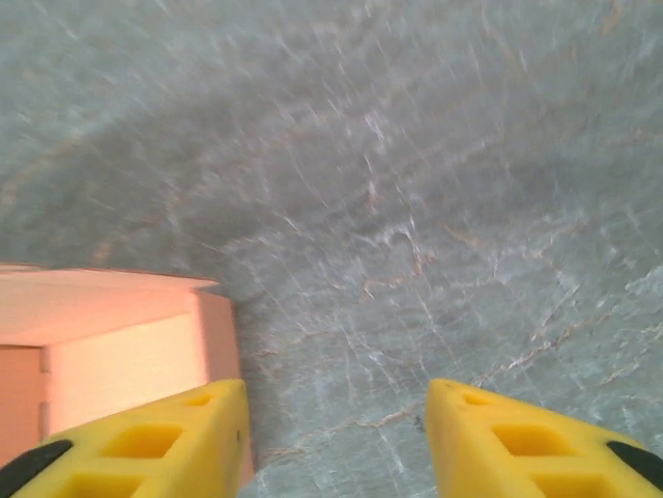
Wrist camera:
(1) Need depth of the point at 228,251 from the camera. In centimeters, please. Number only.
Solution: 25.8
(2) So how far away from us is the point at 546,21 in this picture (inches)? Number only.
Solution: 9.2
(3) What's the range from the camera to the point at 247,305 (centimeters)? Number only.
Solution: 24.7
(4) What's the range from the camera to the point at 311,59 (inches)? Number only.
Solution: 10.7
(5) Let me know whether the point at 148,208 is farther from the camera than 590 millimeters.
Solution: nope
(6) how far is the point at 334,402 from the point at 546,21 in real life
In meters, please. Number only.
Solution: 0.249
